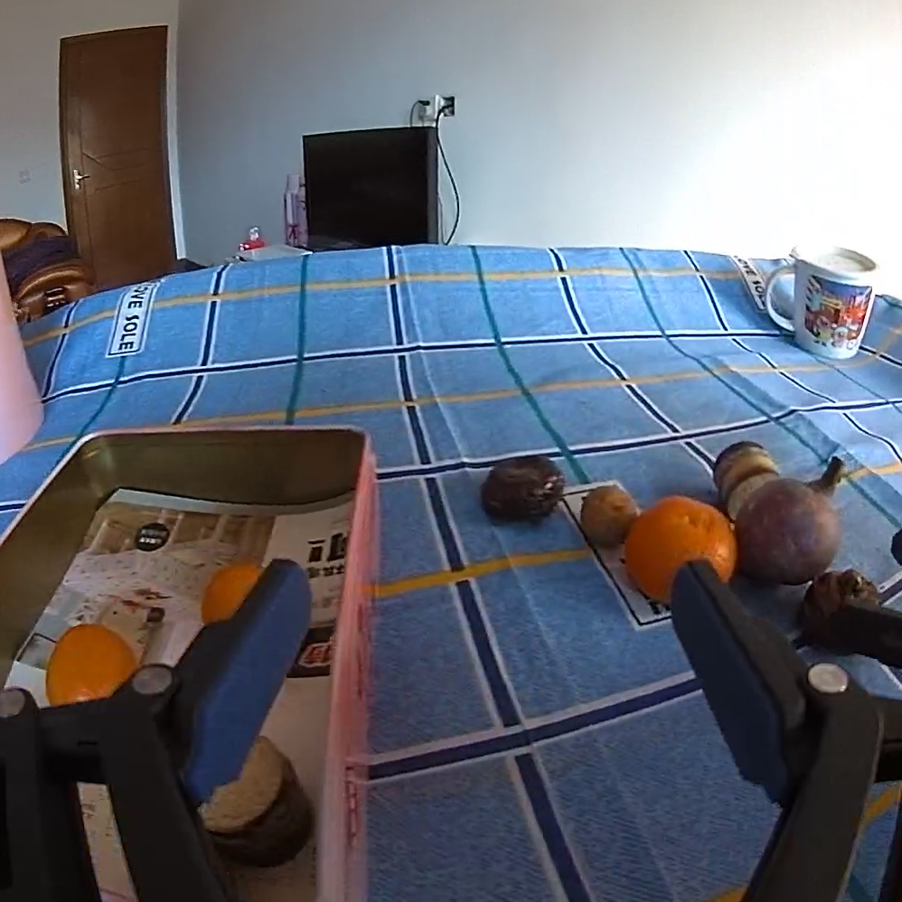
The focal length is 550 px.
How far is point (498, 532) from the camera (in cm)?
24.4
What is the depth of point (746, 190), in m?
1.11
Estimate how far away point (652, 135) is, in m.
1.22
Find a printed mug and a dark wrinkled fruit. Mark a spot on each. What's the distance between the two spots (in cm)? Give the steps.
Printed mug: pixel (827, 318), depth ≈ 45.4 cm
Dark wrinkled fruit: pixel (521, 489), depth ≈ 24.3 cm
Offset across the image ≈ 33.8 cm
Depth offset = 45.4 − 24.3 = 21.1 cm
Straight-line distance = √(offset across the image² + depth offset²) = √(33.8² + 21.1²) = 39.8 cm
